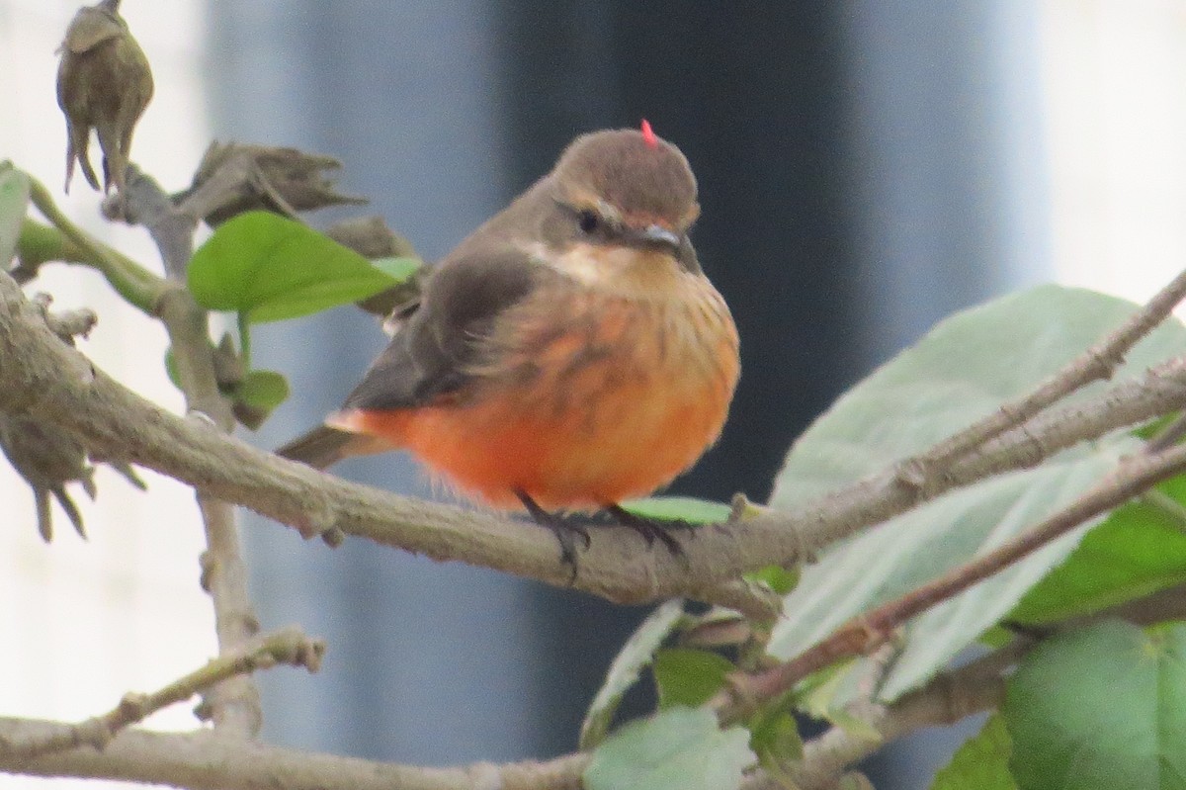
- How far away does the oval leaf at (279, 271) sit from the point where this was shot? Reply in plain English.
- Roughly 40.9 centimeters from the viewpoint.
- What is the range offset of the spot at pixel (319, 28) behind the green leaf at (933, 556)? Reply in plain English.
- That's about 22.5 centimeters.
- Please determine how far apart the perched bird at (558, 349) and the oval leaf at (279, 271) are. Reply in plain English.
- It comes to 7.3 centimeters.
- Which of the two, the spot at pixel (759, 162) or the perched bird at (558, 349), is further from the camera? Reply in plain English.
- The spot at pixel (759, 162) is further.
